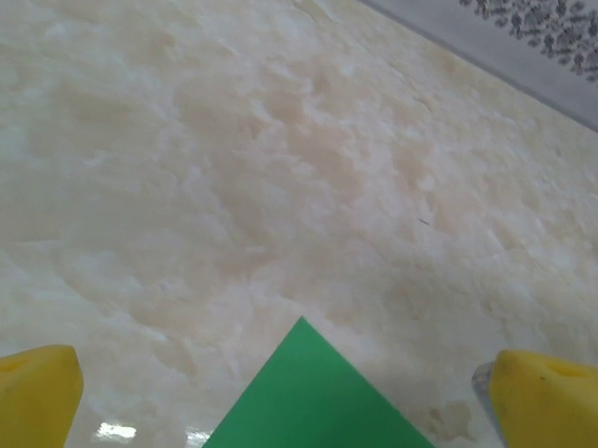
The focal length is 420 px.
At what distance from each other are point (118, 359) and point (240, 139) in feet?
0.581

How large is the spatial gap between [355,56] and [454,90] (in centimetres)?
14.0

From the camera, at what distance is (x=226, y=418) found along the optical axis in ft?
0.778

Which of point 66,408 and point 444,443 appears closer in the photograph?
point 66,408

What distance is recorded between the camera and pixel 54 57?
27.2 cm

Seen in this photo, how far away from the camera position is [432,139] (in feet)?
1.406

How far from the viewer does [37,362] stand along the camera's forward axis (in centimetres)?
7.9

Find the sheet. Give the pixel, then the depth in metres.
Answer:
[316, 408], 0.264 metres

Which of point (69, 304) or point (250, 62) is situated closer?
point (69, 304)

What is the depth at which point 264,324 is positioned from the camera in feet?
0.883

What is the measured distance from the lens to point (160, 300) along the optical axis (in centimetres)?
24.5

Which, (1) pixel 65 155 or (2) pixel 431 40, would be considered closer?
(1) pixel 65 155

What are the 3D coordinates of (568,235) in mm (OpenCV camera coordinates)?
(304, 13, 475)

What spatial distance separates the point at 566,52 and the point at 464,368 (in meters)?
0.470

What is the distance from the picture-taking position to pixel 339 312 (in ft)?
0.980

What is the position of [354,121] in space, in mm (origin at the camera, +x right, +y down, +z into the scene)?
(51, -96, 384)

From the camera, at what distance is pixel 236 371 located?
0.250 metres

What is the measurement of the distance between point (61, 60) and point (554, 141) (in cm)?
57.1
